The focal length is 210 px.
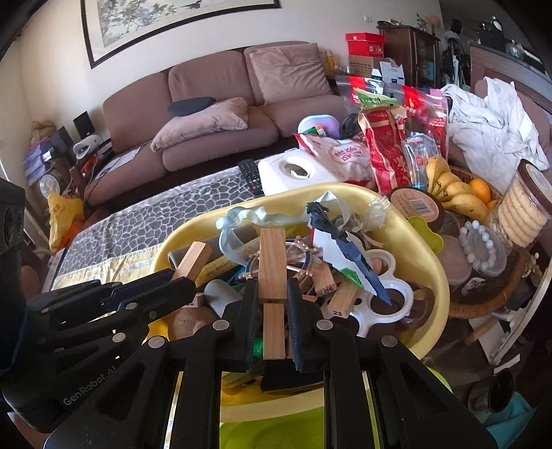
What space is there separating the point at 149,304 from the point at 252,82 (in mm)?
1655

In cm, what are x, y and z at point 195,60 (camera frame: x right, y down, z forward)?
(-55.9, -124.8, 113.5)

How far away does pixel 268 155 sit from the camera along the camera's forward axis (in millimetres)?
1085

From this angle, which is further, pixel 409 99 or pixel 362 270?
pixel 409 99

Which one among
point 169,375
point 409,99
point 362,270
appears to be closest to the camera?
point 169,375

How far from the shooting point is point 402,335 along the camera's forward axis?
0.425ft

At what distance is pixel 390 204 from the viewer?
0.189 meters

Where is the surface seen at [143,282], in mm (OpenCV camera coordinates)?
(-87, 36, 123)

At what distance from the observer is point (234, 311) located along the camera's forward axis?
0.299 feet

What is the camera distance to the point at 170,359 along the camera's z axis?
0.201ft

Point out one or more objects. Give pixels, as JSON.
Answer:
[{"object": "biscuit jar", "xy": [528, 207]}, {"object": "fruit basket", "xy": [459, 193]}, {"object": "green lid", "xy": [269, 432]}, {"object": "white ring tray", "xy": [407, 298]}]

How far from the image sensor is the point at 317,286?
161mm

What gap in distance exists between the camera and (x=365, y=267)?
0.141m

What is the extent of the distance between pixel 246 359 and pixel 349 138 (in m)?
0.577

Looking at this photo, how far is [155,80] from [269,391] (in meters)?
1.798

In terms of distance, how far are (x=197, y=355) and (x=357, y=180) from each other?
418 millimetres

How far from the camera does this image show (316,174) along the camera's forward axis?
35.8cm

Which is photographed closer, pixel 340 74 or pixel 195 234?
pixel 195 234
